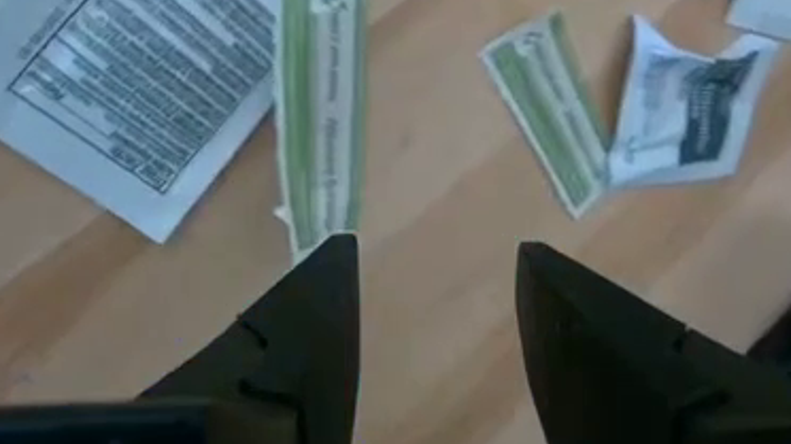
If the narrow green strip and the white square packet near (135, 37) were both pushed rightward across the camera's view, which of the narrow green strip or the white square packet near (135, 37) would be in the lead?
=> the narrow green strip
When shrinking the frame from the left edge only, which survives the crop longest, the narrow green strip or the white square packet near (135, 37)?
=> the narrow green strip
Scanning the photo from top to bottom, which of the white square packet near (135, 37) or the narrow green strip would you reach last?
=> the narrow green strip
